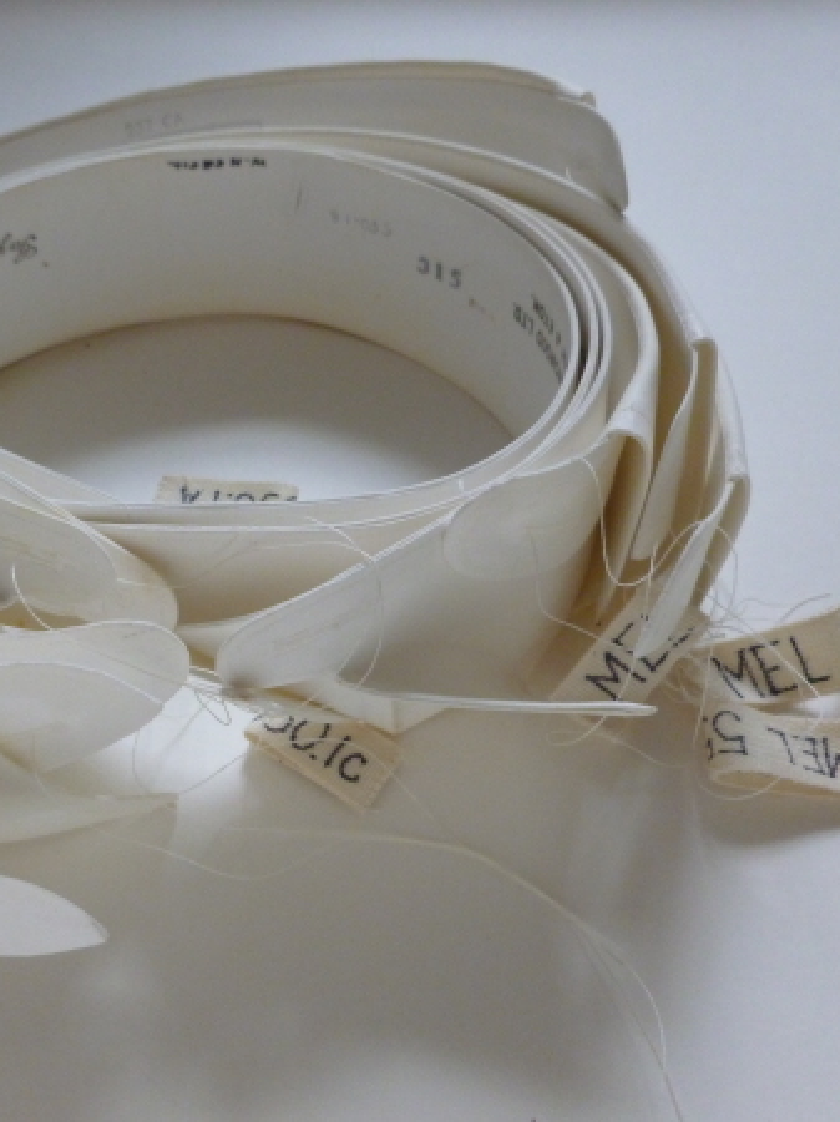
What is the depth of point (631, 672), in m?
0.246
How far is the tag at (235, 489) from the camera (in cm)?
27.9
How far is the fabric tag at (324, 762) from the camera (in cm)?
23.9
